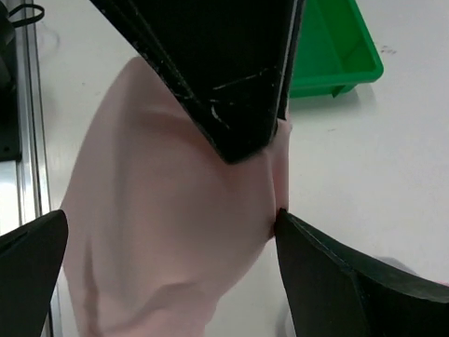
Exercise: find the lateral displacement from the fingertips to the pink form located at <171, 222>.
0.001 m right
